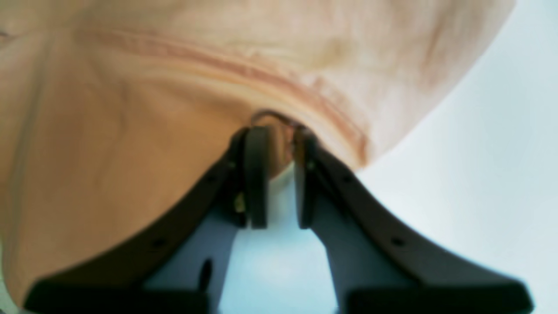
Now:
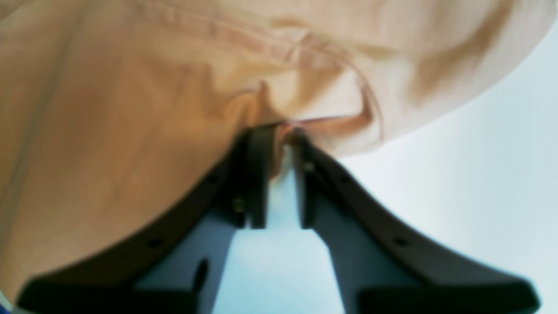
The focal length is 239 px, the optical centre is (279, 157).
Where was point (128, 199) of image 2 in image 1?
[89, 198]
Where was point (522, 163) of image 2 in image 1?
[510, 127]
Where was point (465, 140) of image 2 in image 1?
[438, 108]
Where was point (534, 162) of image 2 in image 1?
[524, 124]
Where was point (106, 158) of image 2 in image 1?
[66, 159]
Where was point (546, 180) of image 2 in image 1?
[541, 143]
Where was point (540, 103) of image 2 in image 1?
[523, 57]
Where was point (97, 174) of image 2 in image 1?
[59, 176]
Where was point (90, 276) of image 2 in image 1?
on the gripper
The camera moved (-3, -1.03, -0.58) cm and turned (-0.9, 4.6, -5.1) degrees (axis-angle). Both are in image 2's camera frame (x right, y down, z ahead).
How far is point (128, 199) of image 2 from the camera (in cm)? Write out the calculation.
In image 1: (89, 198)
Lens distortion: small
Corrected for the turn = (89, 198) rotated by (0.9, -4.6, 5.1) degrees = (53, 178)
Disparity in x = 53 - 128 = -75 px
Pixels from centre = 53 - 279 = -226 px
Depth = (focal length · move right - pixels from centre · move ahead) / disparity = (239 · (-3) - (-226) · (-0.58)) / (-75) = (-717 - 131.08) / (-75) = -848.08 / (-75) = 11.3 cm
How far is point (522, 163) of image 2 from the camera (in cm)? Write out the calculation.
In image 1: (510, 127)
Lens distortion: small
Corrected for the turn = (510, 127) rotated by (0.9, -4.6, 5.1) degrees = (478, 144)
Disparity in x = 478 - 522 = -44 px
Pixels from centre = 478 - 279 = 199 px
Depth = (focal length · move right - pixels from centre · move ahead) / disparity = (239 · (-3) - 199 · (-0.58)) / (-44) = (-717 - (-115.42)) / (-44) = -601.58 / (-44) = 13.7 cm
